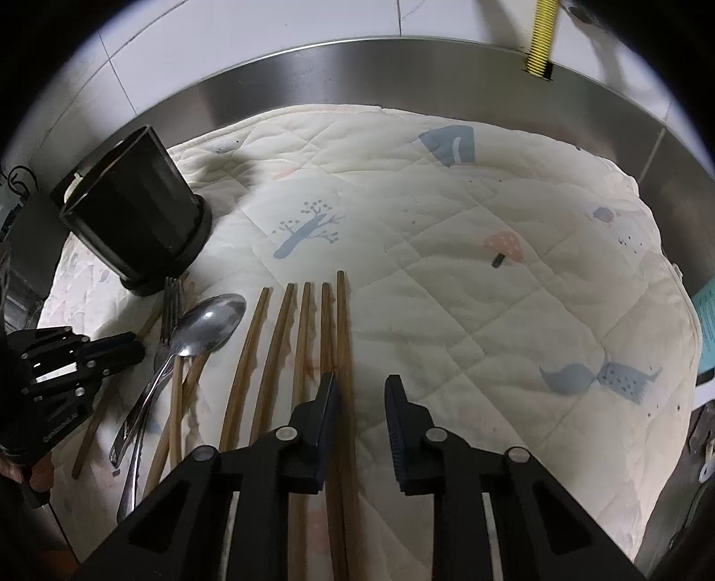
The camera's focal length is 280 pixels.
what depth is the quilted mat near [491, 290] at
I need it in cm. 15.1 centimetres.
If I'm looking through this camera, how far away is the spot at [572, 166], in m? 0.167 metres.
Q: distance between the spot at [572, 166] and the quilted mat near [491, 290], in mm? 165 millimetres.
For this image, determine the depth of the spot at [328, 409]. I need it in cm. 9.0 centimetres.
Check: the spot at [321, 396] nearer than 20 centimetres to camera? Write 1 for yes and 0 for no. 1
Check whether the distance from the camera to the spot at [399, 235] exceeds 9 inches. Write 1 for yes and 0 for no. 0
